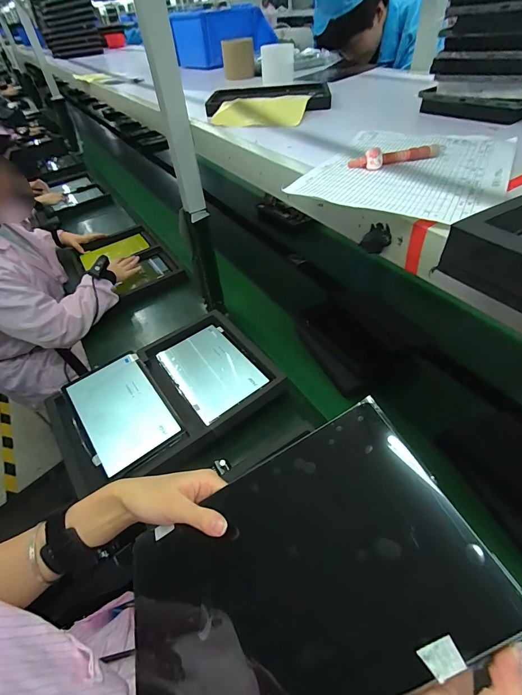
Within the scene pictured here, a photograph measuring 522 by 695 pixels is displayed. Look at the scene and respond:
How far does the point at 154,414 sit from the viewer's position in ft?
2.255

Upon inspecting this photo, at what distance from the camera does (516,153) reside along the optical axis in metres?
0.425

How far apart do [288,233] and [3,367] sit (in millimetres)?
1127

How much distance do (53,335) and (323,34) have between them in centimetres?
139.0

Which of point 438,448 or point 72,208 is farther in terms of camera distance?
point 72,208

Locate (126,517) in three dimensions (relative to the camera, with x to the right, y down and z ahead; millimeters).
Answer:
(-131, 165, 328)

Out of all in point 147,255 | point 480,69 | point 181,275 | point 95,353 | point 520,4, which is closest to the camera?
point 520,4

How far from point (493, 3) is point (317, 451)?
0.666 meters

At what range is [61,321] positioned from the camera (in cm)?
90.3

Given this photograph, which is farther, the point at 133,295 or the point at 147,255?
the point at 147,255

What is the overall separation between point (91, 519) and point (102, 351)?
0.748 metres

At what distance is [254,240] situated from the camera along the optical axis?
61.14 inches

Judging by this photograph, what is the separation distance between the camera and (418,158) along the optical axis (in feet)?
1.448

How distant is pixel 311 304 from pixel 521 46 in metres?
0.578

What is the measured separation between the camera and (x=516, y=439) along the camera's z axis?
653mm

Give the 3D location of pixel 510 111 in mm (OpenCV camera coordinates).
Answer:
(394, -373, 534)

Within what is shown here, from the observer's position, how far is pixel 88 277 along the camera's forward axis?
3.248ft

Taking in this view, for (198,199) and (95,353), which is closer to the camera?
(198,199)

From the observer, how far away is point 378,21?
124.1 centimetres

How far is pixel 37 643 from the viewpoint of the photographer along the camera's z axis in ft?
0.675

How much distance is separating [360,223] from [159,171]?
2.138m

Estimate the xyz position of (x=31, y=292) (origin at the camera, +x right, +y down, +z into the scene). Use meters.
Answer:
(-0.590, -0.141, 0.868)

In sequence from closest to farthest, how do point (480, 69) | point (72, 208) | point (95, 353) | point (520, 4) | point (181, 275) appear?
point (520, 4) < point (480, 69) < point (95, 353) < point (181, 275) < point (72, 208)
